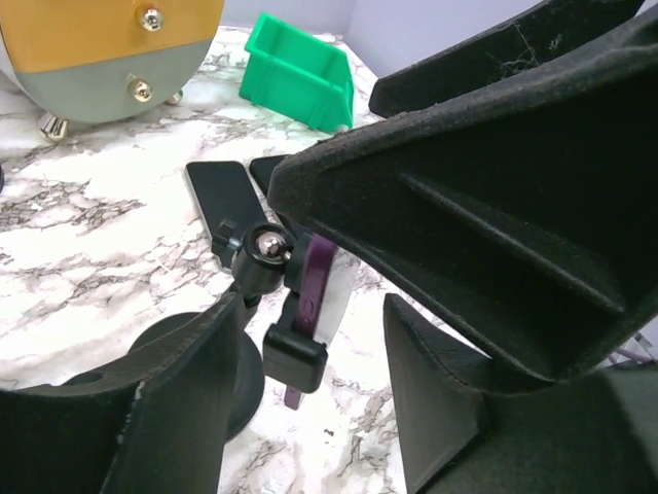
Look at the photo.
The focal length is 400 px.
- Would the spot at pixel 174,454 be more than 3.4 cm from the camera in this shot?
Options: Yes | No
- Yes
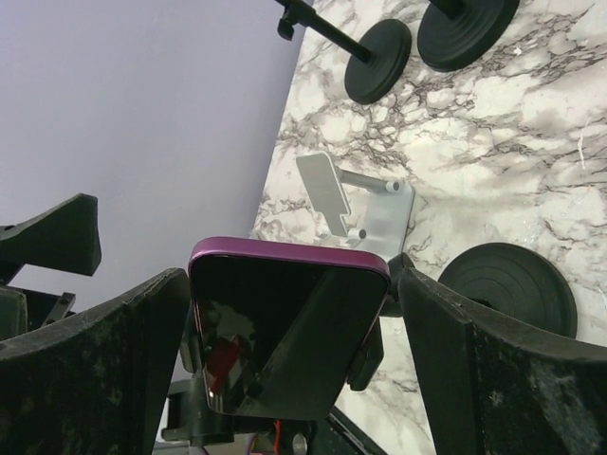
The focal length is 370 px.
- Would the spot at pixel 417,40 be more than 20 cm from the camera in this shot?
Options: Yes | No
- Yes
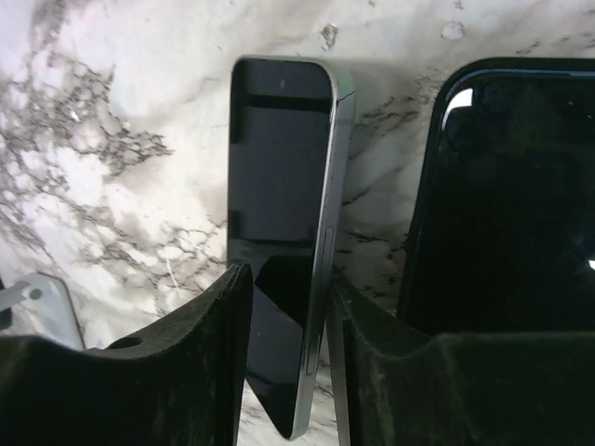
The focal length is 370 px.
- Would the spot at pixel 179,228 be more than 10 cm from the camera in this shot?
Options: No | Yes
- Yes
